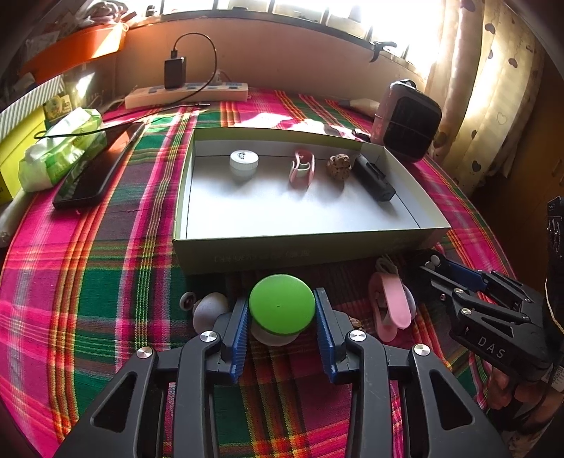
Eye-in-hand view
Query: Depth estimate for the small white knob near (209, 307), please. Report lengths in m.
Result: 0.10 metres
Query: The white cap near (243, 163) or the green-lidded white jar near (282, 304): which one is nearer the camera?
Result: The green-lidded white jar
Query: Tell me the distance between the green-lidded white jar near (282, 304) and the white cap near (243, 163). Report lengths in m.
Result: 0.13 metres
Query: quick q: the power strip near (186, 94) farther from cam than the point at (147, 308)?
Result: Yes
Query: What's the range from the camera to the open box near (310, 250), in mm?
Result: 136 millimetres
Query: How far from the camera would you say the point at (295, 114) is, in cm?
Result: 36 centimetres
